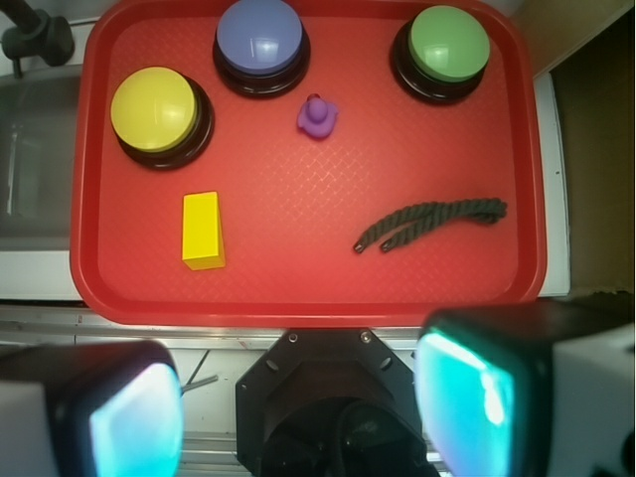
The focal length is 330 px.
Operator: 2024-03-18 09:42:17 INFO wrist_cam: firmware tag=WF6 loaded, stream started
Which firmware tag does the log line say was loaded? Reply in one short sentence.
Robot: The firmware tag loaded was WF6.
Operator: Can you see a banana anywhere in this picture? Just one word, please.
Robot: No
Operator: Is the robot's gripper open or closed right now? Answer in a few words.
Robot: It is open
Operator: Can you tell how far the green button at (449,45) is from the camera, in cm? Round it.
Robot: Approximately 26 centimetres
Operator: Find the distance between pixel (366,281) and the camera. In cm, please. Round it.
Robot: Approximately 28 centimetres
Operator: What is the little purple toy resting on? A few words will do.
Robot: On the red tray
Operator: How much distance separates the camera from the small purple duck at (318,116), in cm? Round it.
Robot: Approximately 27 centimetres
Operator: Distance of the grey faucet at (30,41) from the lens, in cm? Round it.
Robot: Approximately 26 centimetres
